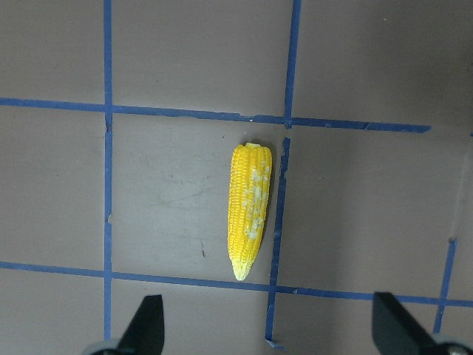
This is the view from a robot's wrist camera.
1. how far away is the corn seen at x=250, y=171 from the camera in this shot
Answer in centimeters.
Approximately 42.1cm
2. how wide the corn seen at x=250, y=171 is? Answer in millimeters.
Approximately 47mm
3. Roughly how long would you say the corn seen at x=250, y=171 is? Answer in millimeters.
Approximately 186mm
